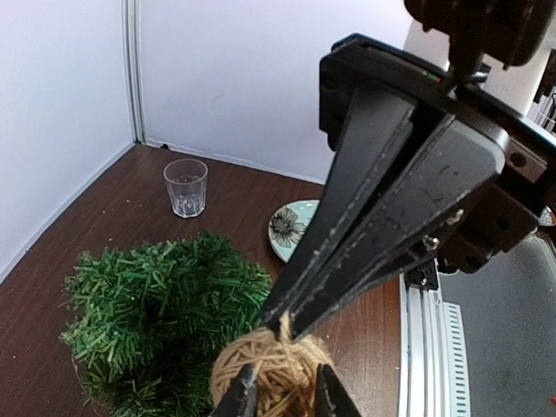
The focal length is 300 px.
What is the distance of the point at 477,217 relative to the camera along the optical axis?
0.330 feet

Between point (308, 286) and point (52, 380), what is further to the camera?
point (52, 380)

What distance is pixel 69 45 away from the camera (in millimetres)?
471

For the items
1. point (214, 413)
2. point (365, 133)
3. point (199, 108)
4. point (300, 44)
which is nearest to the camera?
point (214, 413)

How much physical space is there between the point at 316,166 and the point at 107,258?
0.65 metres

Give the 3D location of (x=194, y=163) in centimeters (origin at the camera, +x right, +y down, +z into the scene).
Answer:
(-16.7, -9.0, 58.9)

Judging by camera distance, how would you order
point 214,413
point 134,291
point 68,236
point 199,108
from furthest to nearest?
point 199,108 > point 68,236 > point 134,291 > point 214,413

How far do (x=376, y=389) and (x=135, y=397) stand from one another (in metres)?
0.35

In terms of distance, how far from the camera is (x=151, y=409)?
0.14 metres

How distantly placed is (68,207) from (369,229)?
68.9 centimetres

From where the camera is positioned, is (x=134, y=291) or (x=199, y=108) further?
(x=199, y=108)

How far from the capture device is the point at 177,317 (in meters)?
0.18

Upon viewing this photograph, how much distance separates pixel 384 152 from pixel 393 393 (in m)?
0.42

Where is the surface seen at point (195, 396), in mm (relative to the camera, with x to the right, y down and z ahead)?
(-54, 121, 166)

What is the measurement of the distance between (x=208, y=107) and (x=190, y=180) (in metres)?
0.24

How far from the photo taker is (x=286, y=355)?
9.1 cm

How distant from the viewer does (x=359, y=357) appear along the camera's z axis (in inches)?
15.82

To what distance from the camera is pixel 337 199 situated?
0.08 m

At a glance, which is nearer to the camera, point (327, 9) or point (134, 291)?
point (134, 291)

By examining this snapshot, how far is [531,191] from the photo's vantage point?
0.08 metres

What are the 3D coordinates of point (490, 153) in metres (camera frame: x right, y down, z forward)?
(0.059, -0.016, 0.070)

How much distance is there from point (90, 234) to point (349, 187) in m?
0.58

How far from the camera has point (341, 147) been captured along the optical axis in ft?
0.28
